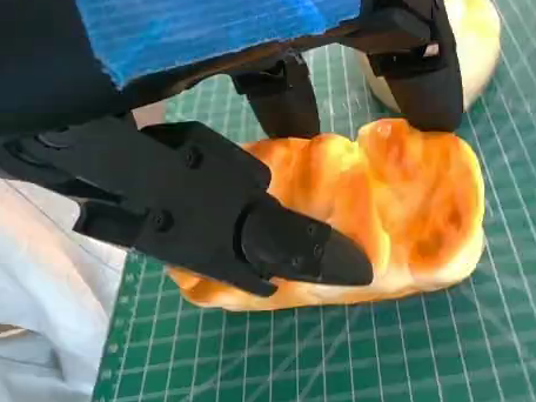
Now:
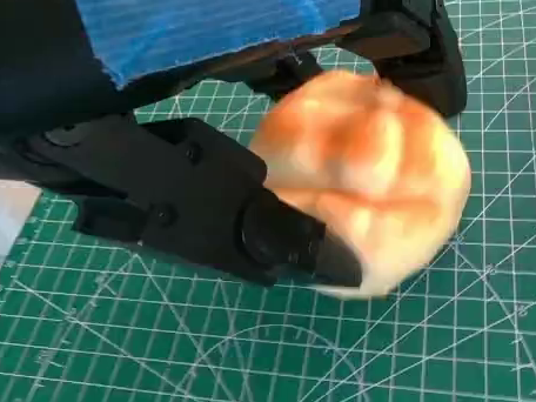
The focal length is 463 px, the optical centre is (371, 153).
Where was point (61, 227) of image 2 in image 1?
hidden
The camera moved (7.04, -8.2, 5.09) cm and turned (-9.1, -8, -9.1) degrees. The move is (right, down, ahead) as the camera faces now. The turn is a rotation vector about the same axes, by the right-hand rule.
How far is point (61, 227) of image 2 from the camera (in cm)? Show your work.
In image 1: hidden, so can't triangulate
Estimated depth ≈ 18.9 cm
